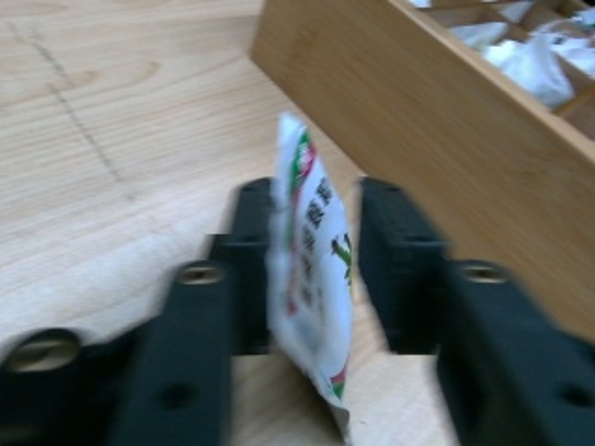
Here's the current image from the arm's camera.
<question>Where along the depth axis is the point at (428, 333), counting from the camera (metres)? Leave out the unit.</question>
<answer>0.087</answer>
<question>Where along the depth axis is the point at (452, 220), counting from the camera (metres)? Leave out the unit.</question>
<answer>0.186</answer>
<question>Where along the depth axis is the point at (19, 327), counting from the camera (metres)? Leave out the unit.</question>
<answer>0.117</answer>
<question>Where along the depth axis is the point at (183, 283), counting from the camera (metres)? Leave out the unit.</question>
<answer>0.072</answer>
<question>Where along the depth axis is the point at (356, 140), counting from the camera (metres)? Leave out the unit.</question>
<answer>0.209</answer>
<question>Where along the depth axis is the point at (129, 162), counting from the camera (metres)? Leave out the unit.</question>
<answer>0.166</answer>
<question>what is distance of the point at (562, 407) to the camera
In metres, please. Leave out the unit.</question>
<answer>0.049</answer>
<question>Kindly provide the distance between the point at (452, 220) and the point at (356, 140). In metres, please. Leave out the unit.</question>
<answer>0.062</answer>
